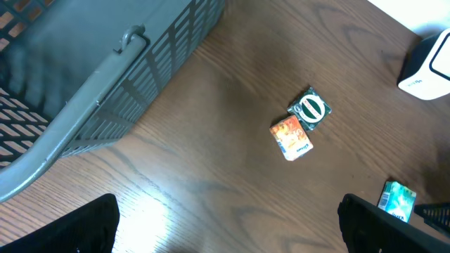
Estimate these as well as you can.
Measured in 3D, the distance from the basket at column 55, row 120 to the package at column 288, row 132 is 0.357 metres.
